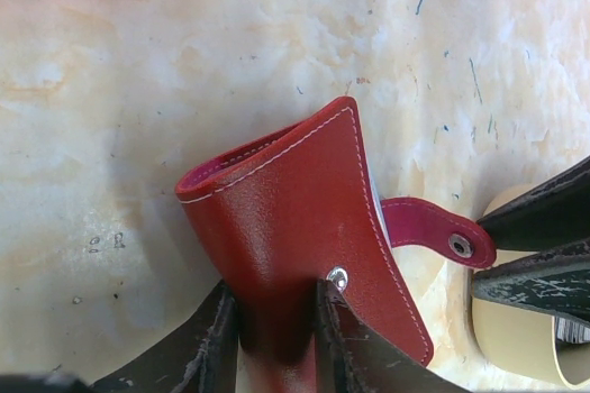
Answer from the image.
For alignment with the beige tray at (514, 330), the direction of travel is right.
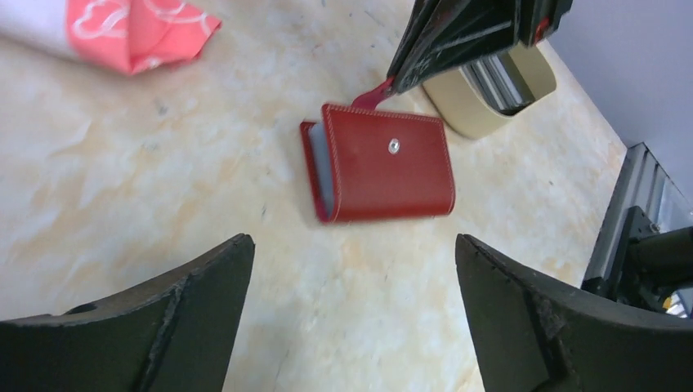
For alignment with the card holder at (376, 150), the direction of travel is right.
